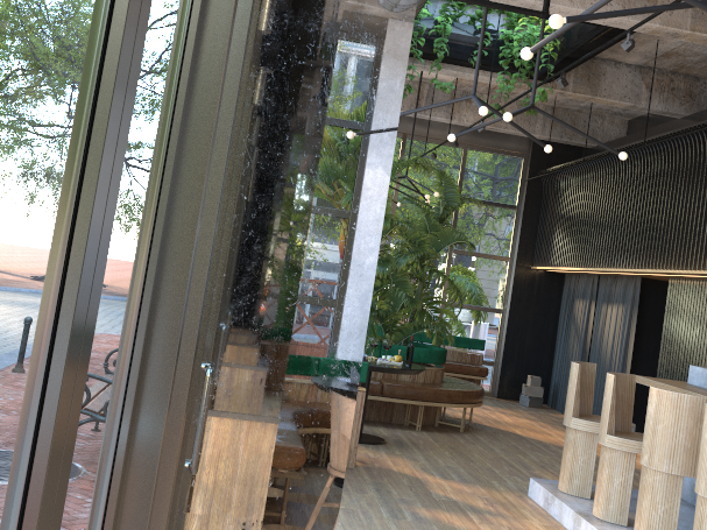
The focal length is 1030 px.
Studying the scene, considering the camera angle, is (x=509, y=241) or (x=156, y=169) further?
(x=509, y=241)

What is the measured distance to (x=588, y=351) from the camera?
1405cm

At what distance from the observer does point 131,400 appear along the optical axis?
1.55 m

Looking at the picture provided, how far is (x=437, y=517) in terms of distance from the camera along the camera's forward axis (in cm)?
705

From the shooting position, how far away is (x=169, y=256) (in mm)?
1626

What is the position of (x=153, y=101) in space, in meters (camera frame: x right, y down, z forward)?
(-0.24, -0.20, 1.28)

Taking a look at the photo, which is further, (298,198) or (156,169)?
(298,198)

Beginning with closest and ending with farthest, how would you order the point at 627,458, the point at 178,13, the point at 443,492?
1. the point at 178,13
2. the point at 627,458
3. the point at 443,492

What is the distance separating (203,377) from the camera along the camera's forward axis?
7.95ft

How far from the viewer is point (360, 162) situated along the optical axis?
245cm

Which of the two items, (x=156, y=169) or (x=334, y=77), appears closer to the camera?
(x=156, y=169)

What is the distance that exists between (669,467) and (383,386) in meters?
5.05

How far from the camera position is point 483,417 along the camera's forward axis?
42.8 ft

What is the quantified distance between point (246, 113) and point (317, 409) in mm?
708

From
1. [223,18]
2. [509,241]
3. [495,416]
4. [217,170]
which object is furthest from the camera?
[509,241]

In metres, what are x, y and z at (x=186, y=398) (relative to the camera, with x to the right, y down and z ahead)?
(-0.36, 0.29, 2.35)

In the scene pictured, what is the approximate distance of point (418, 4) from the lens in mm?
7393

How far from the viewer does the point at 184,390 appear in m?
2.35

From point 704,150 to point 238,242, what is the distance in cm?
856

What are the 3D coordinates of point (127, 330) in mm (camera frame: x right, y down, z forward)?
(-301, 86, 1433)

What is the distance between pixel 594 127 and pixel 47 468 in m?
15.0

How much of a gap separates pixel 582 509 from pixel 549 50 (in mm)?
4797

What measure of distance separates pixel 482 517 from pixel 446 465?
6.37ft
